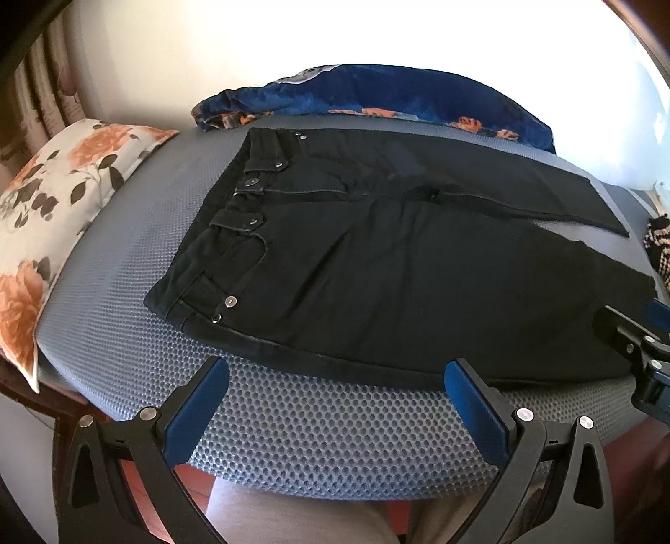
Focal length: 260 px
* **the blue floral blanket at (377, 96) depth estimate:** 15.6 in.
* **point (325, 440) depth estimate:** 5.9 in.
* **point (494, 259) camera range:** 9.0 in.
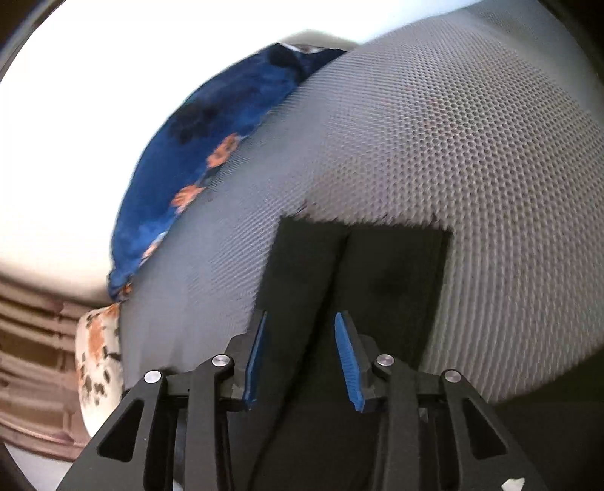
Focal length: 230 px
* **the grey honeycomb-textured mat at (434, 151) depth estimate:** 5.1 in.
* **the blue patterned cloth at (211, 151) depth estimate:** 10.6 in.
* **point (312, 136) camera range:** 8.1 in.
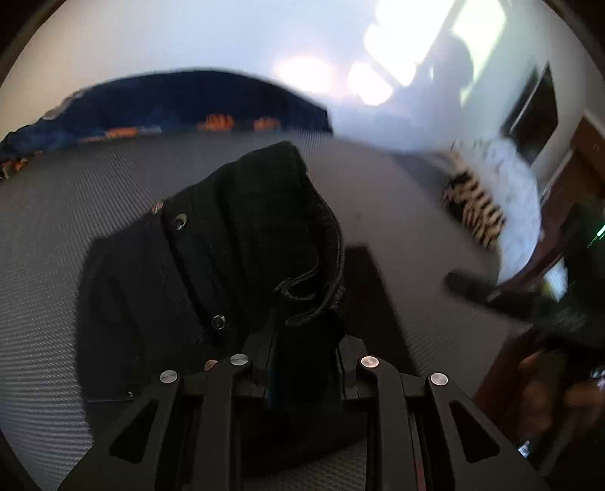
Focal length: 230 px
* **point (403, 71) depth estimate:** 18.8 in.
* **point (107, 277) depth estimate:** 6.0 in.
* **point (497, 278) camera range:** 19.9 in.
